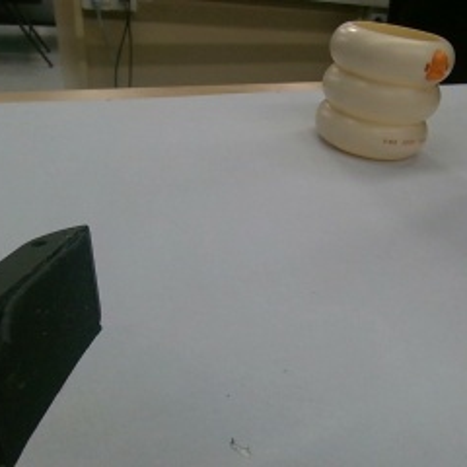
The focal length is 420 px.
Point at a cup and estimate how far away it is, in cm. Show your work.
Pixel: (384, 90)
Endpoints: (323, 79), (437, 104)
Apparent size = √((437 − 323)² + (104 − 79)²) = 117 px
Actual size ≈ 9.7 cm
Depth = focal length × actual size / apparent size = 420 × 9.7 / 117 = 34.8 cm
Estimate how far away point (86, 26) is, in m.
1.38
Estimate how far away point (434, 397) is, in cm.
17.2
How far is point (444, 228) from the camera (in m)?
0.29
